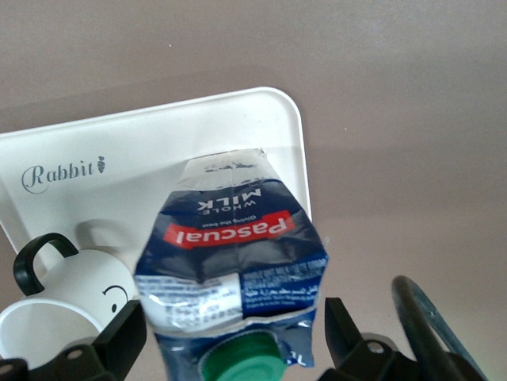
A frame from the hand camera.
Does the tray located at column 158, row 150 lie on the left-hand or right-hand side of the gripper?
Left!

Are my finger tips less than 1 inch off from the milk located at column 238, row 254? Answer yes or no.
no

from the fingertips, is the cup located at column 72, row 293 under 9.1 inches away
Answer yes or no.
yes

